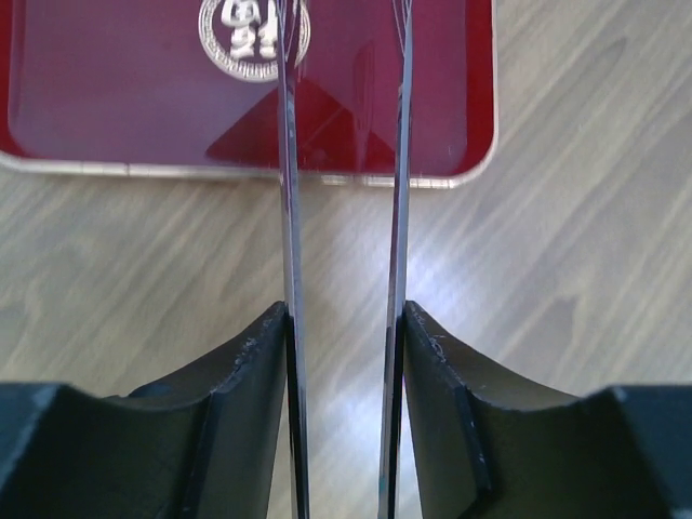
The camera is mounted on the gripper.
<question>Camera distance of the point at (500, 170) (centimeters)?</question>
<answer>23.0 cm.</answer>
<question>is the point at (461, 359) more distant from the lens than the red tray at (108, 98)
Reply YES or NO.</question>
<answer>NO.</answer>
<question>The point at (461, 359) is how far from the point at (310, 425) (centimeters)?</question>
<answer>13.5 cm.</answer>
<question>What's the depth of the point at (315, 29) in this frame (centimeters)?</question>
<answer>21.7 cm.</answer>
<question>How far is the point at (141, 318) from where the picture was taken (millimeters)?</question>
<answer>200 mm.</answer>
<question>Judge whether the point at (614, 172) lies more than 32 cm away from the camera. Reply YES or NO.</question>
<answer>NO.</answer>
